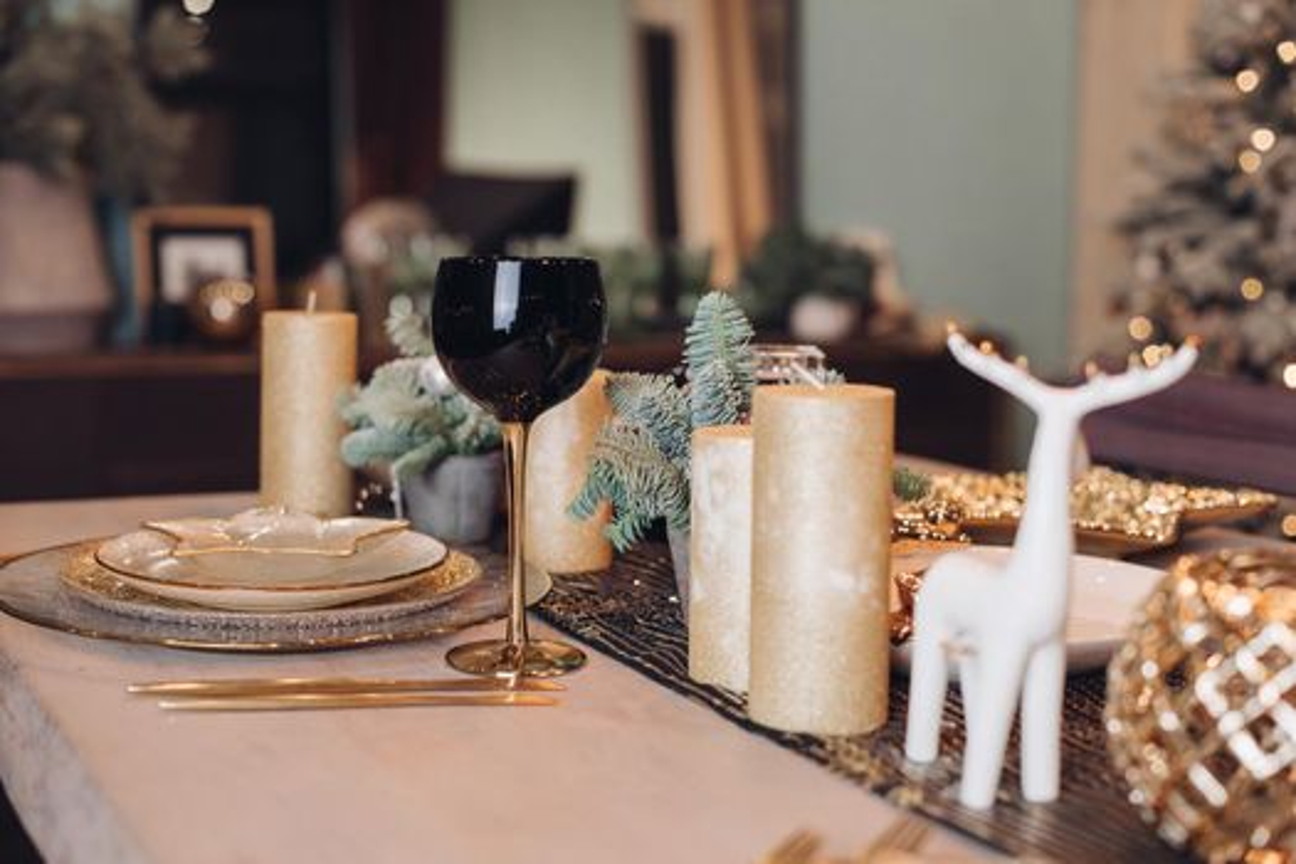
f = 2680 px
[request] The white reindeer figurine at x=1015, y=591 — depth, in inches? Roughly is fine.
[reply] 49 in
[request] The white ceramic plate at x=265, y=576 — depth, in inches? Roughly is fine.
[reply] 62 in
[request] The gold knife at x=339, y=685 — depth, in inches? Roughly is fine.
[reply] 56 in
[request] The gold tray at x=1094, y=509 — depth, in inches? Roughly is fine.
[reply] 71 in
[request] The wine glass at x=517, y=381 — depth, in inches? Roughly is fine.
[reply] 57 in
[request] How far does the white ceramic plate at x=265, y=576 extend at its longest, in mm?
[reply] 202 mm
